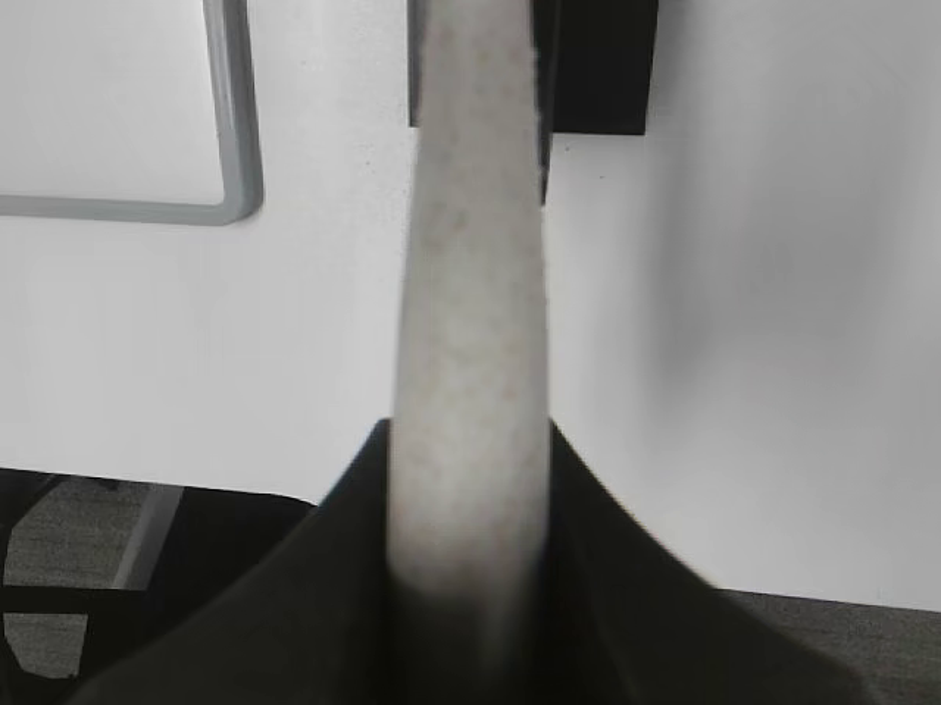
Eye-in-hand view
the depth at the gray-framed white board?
250 mm
